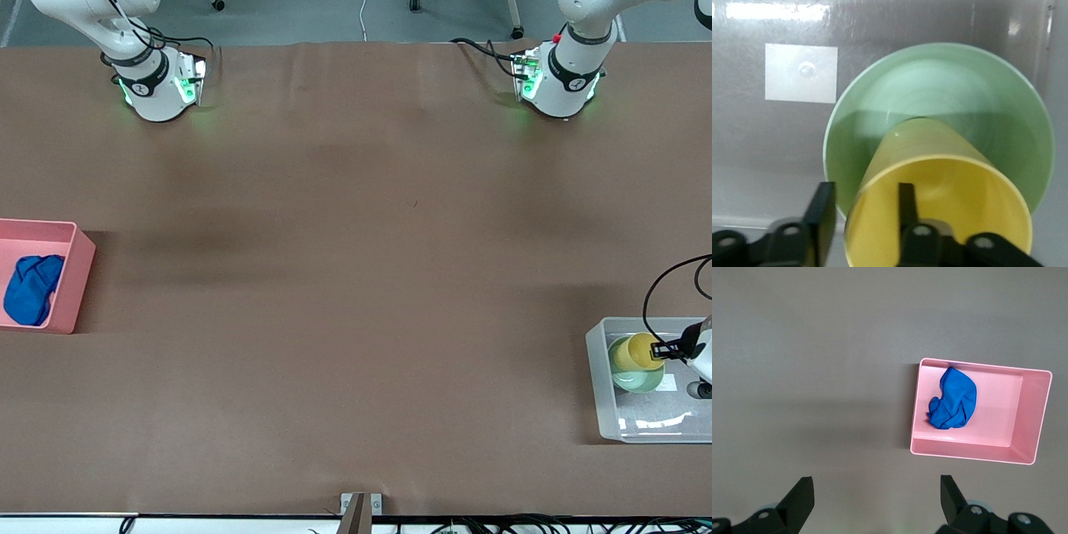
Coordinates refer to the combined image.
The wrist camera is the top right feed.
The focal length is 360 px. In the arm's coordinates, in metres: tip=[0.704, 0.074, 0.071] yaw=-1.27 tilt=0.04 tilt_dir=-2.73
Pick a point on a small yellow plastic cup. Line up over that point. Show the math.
Small yellow plastic cup: pixel (945, 212)
Spot straight below the gripper: (864, 217)
Error right in the image ≈ 0.046 m
Error up in the image ≈ -0.024 m
Image right, in the arm's axes = (cos(yaw), sin(yaw)) = (cos(-1.27), sin(-1.27)) = (0.296, -0.955)
Image up, in the arm's axes = (-sin(yaw), cos(yaw)) = (0.955, 0.296)
Move = error right × image right + error up × image up = 0.046 × (0.296, -0.955) + (-0.024) × (0.955, 0.296) = (-0.009, -0.051) m
New position = tip + move = (0.704, 0.074) + (-0.009, -0.051) = (0.695, 0.023) m
Length of the move = √((-0.009)² + (-0.051)²) = 0.052 m
Lined up before the move (within 0.02 m)? 0.052 ≥ 0.02, so no
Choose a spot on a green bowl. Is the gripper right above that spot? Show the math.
Green bowl: pixel (994, 104)
Spot straight below the gripper: (864, 217)
Error right in the image ≈ 0.078 m
Error up in the image ≈ 0.040 m
Image right, in the arm's axes = (cos(yaw), sin(yaw)) = (cos(-1.27), sin(-1.27)) = (0.296, -0.955)
Image up, in the arm's axes = (-sin(yaw), cos(yaw)) = (0.955, 0.296)
Move = error right × image right + error up × image up = 0.078 × (0.296, -0.955) + 0.040 × (0.955, 0.296) = (0.061, -0.063) m
New position = tip + move = (0.704, 0.074) + (0.061, -0.063) = (0.765, 0.011) m
Length of the move = √(0.061² + (-0.063)²) = 0.088 m
Lined up (within 0.02 m)? 0.088 ≥ 0.02, so no
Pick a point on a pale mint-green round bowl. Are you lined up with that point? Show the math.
Pale mint-green round bowl: pixel (959, 97)
Spot straight below the gripper: (864, 217)
Error right in the image ≈ 0.057 m
Error up in the image ≈ 0.043 m
Image right, in the arm's axes = (cos(yaw), sin(yaw)) = (cos(-1.27), sin(-1.27)) = (0.296, -0.955)
Image up, in the arm's axes = (-sin(yaw), cos(yaw)) = (0.955, 0.296)
Move = error right × image right + error up × image up = 0.057 × (0.296, -0.955) + 0.043 × (0.955, 0.296) = (0.058, -0.042) m
New position = tip + move = (0.704, 0.074) + (0.058, -0.042) = (0.762, 0.032) m
Length of the move = √(0.058² + (-0.042)²) = 0.072 m
Lined up (within 0.02 m)? 0.072 ≥ 0.02, so no
